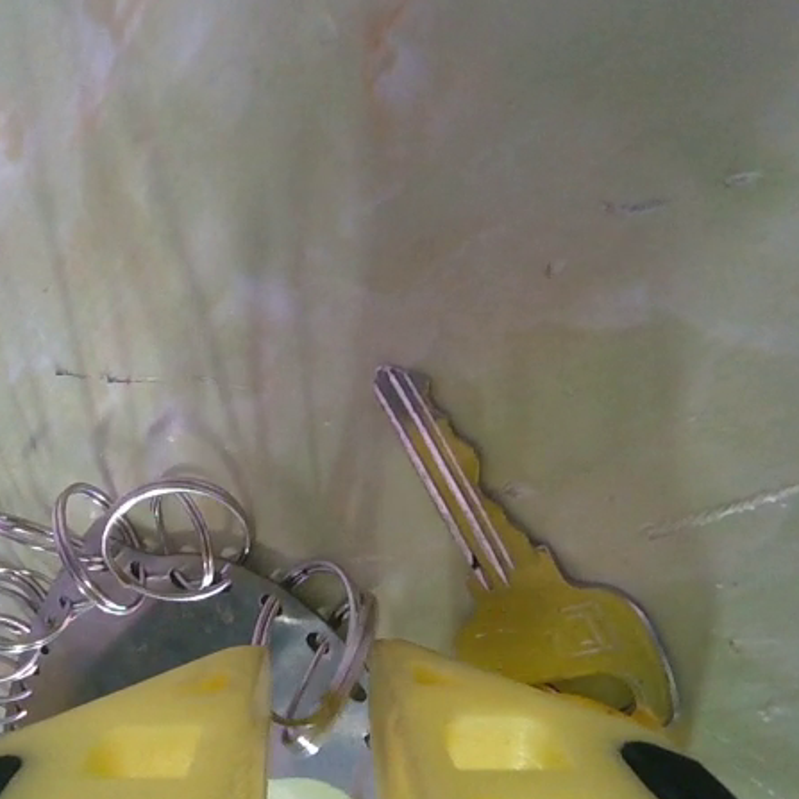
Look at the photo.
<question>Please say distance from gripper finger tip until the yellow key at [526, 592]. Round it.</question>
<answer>Roughly 3 cm</answer>
